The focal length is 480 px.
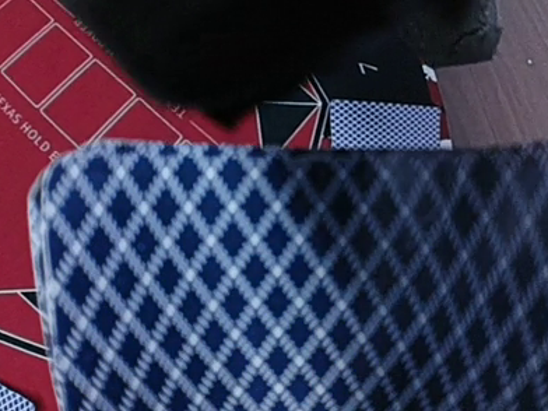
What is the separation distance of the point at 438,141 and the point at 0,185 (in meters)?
0.279

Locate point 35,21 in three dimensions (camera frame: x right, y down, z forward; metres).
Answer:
(-0.148, -0.110, 0.252)

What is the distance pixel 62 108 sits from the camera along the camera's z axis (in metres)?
0.248

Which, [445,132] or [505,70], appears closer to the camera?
[445,132]

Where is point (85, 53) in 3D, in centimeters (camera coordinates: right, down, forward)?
(-11.3, -8.8, 25.8)

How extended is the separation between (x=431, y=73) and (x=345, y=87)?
77 mm

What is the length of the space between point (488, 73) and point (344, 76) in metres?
0.140

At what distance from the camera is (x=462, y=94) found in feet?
1.112

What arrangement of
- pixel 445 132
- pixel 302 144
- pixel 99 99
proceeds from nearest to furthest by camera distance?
pixel 99 99
pixel 302 144
pixel 445 132

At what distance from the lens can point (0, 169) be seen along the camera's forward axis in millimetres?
231

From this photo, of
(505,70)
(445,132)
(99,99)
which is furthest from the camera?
(505,70)

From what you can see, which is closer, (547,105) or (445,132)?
(445,132)

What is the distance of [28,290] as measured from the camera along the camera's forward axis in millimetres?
224

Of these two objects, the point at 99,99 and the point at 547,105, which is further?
the point at 547,105

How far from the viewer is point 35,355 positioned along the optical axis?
0.218 m

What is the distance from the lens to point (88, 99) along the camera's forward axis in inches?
9.98

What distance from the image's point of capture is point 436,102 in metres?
0.325

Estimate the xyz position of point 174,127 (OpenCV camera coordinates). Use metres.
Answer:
(-0.057, -0.044, 0.265)

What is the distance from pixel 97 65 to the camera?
259 mm

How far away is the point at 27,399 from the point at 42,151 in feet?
0.431

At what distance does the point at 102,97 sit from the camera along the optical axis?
25.6cm

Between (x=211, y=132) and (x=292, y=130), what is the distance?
0.166 feet

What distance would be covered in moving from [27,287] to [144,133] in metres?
0.106
